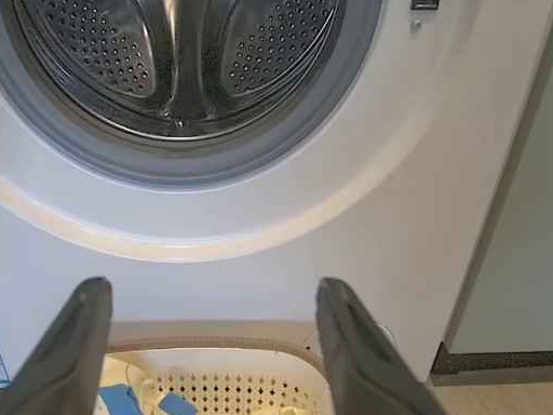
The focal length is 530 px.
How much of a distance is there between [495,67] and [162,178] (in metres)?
0.306

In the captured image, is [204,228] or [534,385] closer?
[204,228]

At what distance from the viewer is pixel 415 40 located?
17.94 inches

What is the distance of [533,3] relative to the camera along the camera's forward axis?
0.431 meters

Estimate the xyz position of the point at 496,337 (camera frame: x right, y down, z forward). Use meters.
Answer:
(0.258, 0.155, 0.653)

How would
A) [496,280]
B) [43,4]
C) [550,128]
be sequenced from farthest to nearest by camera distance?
[496,280] → [550,128] → [43,4]

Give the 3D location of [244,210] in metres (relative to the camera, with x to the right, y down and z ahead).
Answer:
(-0.033, 0.004, 0.533)

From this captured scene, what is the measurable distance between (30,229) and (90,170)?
0.087 meters

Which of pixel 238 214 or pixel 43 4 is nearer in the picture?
pixel 43 4

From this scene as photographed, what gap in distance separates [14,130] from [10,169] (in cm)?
4.1

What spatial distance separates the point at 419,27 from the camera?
1.473 feet

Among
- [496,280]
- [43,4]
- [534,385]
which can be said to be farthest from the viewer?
[534,385]

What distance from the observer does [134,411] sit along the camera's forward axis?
48.1 centimetres

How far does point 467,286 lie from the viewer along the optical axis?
0.603m

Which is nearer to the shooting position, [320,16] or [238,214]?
[320,16]

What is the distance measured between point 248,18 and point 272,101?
77 millimetres

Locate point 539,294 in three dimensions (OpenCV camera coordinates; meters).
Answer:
(0.290, 0.098, 0.618)

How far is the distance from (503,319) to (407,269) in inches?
5.93

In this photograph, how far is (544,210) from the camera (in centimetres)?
55.0

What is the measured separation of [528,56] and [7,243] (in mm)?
505

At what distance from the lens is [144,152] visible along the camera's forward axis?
49.6cm

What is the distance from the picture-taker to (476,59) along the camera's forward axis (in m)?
0.452

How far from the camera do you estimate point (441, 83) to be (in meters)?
0.469
